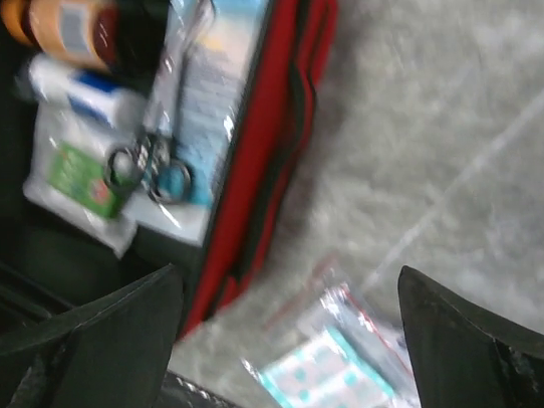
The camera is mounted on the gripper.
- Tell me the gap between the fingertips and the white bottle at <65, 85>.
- 22.7 cm
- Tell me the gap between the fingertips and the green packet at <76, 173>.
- 21.0 cm
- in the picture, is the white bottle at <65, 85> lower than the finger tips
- no
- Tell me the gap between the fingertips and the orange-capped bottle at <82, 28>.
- 20.7 cm
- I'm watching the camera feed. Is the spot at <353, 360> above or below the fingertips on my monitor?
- below
